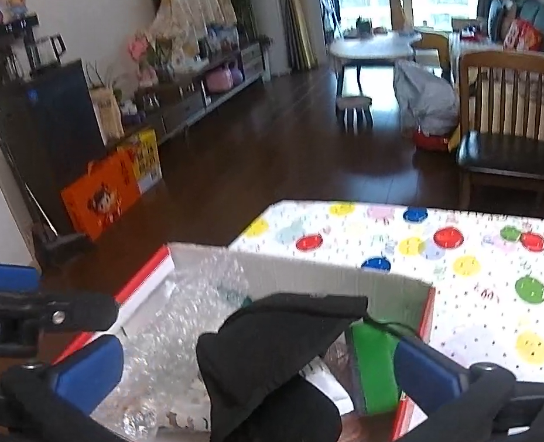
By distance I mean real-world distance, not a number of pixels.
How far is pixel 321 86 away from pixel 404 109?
1740 mm

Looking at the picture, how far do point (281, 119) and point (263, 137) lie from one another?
387 mm

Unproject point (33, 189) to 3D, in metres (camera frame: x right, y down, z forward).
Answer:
(-1.237, -0.172, 2.033)

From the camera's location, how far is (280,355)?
258 millimetres

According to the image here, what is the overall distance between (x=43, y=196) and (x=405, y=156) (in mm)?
2030

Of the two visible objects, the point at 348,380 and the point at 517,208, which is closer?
the point at 348,380

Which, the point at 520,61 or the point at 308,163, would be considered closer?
the point at 520,61

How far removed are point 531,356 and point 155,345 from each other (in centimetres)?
37.2

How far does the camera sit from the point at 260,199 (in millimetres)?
2269

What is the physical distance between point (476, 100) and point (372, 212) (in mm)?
1275

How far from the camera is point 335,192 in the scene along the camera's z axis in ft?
7.287

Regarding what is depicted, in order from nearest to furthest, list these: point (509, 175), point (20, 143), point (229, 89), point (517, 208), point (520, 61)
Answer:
1. point (509, 175)
2. point (520, 61)
3. point (517, 208)
4. point (20, 143)
5. point (229, 89)

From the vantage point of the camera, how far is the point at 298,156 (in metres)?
2.684

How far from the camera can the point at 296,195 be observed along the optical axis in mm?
2250

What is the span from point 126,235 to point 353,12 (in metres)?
3.754

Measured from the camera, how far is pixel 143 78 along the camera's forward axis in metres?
2.983

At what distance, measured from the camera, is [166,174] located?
107.30 inches

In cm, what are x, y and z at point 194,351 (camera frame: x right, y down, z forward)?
(-7.1, 11.9, 38.2)

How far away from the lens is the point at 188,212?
2.256 metres

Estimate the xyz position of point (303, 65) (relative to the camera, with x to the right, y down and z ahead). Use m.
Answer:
(0.355, -1.724, 4.637)

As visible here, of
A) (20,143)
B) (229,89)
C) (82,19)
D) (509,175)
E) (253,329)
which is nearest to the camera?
(253,329)

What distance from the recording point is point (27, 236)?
6.672 feet

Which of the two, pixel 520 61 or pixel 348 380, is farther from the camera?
pixel 520 61
